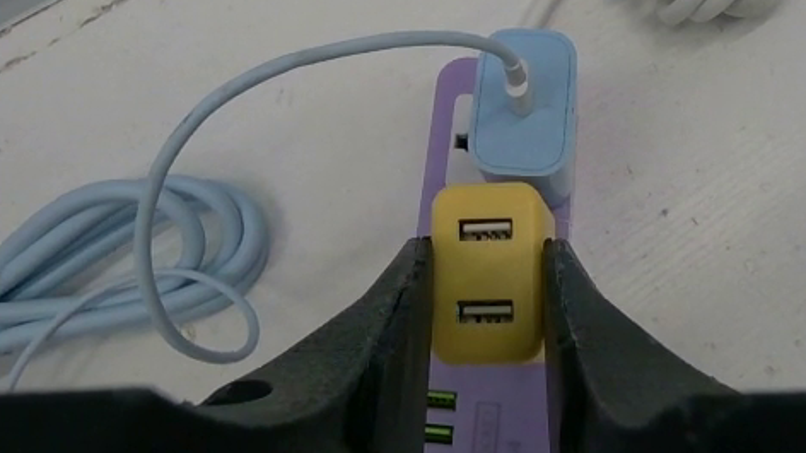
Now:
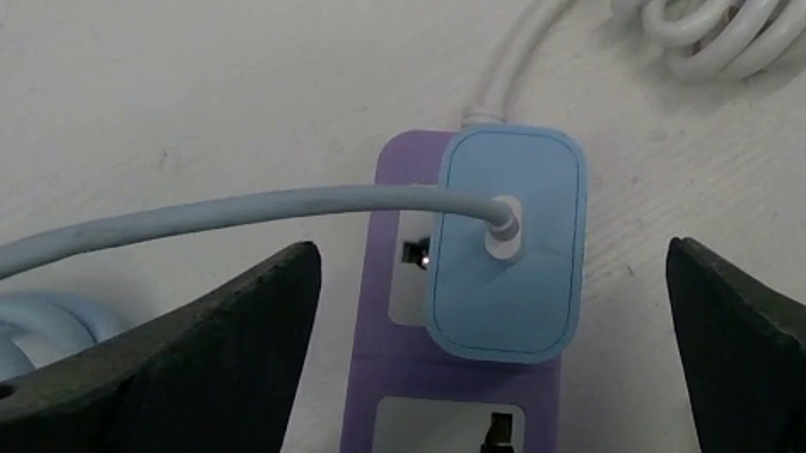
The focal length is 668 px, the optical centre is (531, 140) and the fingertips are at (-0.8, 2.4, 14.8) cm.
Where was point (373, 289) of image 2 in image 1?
[434, 169]
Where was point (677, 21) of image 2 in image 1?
out of view
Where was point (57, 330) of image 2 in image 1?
[224, 211]
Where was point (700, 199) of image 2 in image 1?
[684, 116]
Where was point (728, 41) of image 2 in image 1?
out of view
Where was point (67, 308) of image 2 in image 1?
[229, 195]
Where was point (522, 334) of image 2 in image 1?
[533, 158]
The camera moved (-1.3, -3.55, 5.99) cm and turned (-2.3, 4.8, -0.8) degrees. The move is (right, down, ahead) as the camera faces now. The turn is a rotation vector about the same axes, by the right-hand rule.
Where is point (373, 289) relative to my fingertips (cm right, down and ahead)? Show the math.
Same point in image 1: (434, 169)
Lens distortion: small
Corrected for the turn = (434, 169) rotated by (2.3, -4.8, 0.8) degrees = (376, 141)
Parallax in y = 141 - 289 = -148 px
Pixels from centre = 141 - 140 = 1 px
Depth = (focal length * move down - pixels from centre * move ahead) / parallax = (668 * (-3.55) - 1 * 5.99) / (-148) = (-2371.4 - 5.99) / (-148) = -2377.39 / (-148) = 16.1 cm
Right of the camera = (x - centre x) * depth / focal length = (373 - 531) * 16.1 / 668 = -3.8 cm
Down from the camera = (y - centre y) * depth / focal length = (289 - 140) * 16.1 / 668 = 3.6 cm
From the fingertips = (right, down, depth) - fingertips = (-3.8, 3.6, 16.1) - (-0.8, 2.4, 14.8) = (-3.0, 1.2, 1.3) cm
Between the fingers? maybe
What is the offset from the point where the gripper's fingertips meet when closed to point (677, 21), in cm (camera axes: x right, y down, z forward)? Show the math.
Same point in image 1: out of view, so can't triangulate
Estimated depth: about 18.6 cm
Right of the camera = (x - centre x) * depth / focal length = (677 - 531) * 18.6 / 668 = 4.1 cm
Down from the camera = (y - centre y) * depth / focal length = (21 - 140) * 18.6 / 668 = -3.3 cm
From the fingertips = (right, down, depth) - fingertips = (4.1, -3.3, 18.6) - (-0.8, 2.4, 14.8) = (4.9, -5.7, 3.8) cm
Between the fingers? no
